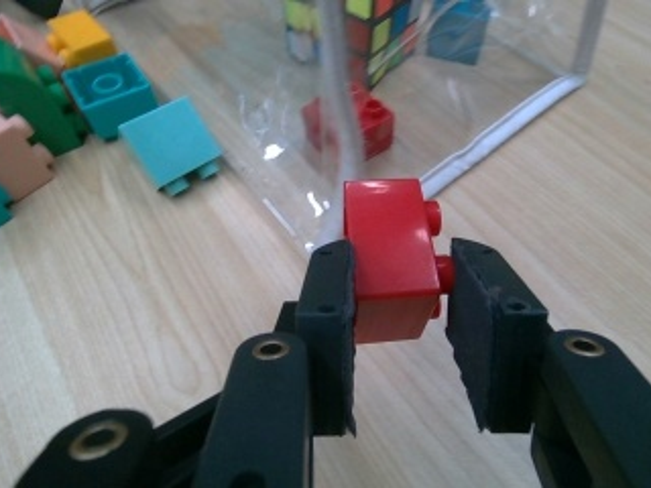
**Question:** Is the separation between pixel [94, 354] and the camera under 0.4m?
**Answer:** yes

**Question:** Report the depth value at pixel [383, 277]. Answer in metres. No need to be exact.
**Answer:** about 0.10m

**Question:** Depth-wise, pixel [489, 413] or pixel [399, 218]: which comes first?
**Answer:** pixel [489, 413]

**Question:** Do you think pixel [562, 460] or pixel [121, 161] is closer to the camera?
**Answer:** pixel [562, 460]

